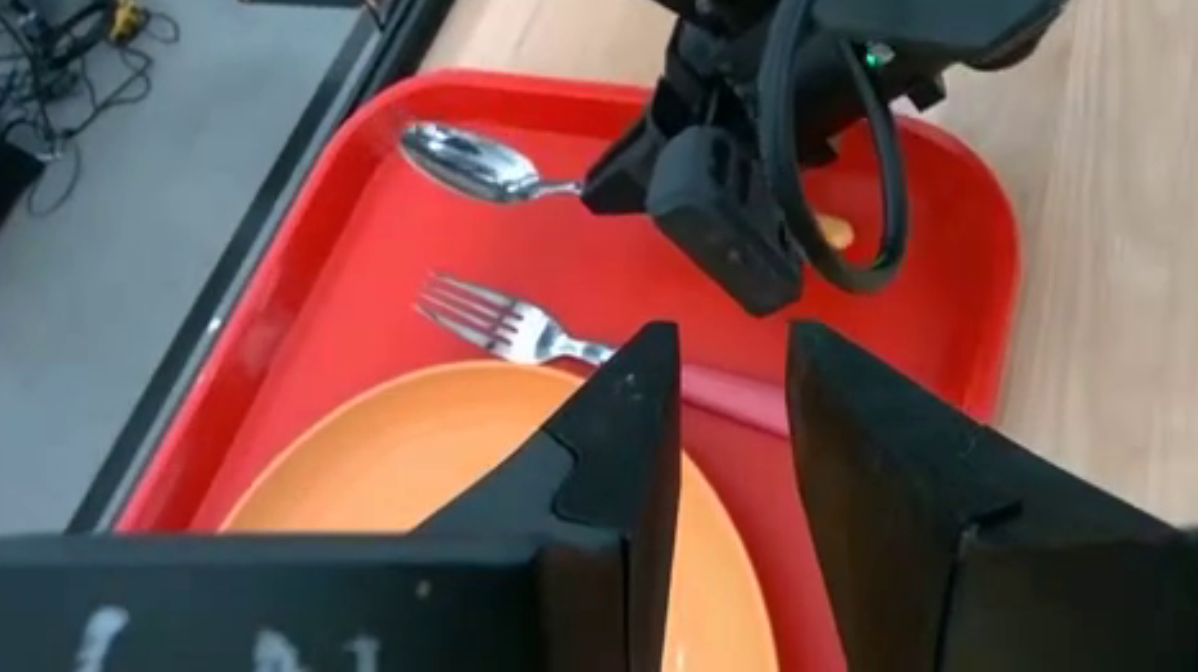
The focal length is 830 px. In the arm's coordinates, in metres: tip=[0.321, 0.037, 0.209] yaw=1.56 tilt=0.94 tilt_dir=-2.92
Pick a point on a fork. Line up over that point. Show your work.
Fork: at (493, 321)
Where the gripper would land: (895, 594)
Offset right in the picture ≈ -0.167 m
Offset up in the picture ≈ 0.124 m
Picture right, in the arm's axes = (cos(yaw), sin(yaw)) = (cos(1.56), sin(1.56)) = (0.011, 1.000)
Picture up, in the arm's axes = (-sin(yaw), cos(yaw)) = (-1.000, 0.011)
Move = offset right · picture right + offset up · picture up = -0.167 · (0.011, 1.000) + 0.124 · (-1.000, 0.011) = (-0.126, -0.166) m
Goal = tip + move = (0.321, 0.037) + (-0.126, -0.166) = (0.195, -0.129) m
Length of the move = √((-0.126)² + (-0.166)²) = 0.208 m
Lined up to begin with (within 0.02 m)? 0.208 ≥ 0.02, so no
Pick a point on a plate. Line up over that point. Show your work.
Plate: at (419, 437)
Where the gripper would land: (895, 594)
Offset right in the picture ≈ -0.189 m
Offset up in the picture ≈ 0.067 m
Picture right, in the arm's axes = (cos(yaw), sin(yaw)) = (cos(1.56), sin(1.56)) = (0.011, 1.000)
Picture up, in the arm's axes = (-sin(yaw), cos(yaw)) = (-1.000, 0.011)
Move = offset right · picture right + offset up · picture up = -0.189 · (0.011, 1.000) + 0.067 · (-1.000, 0.011) = (-0.069, -0.188) m
Goal = tip + move = (0.321, 0.037) + (-0.069, -0.188) = (0.252, -0.151) m
Length of the move = √((-0.069)² + (-0.188)²) = 0.200 m
Lined up to begin with (within 0.02 m)? 0.200 ≥ 0.02, so no
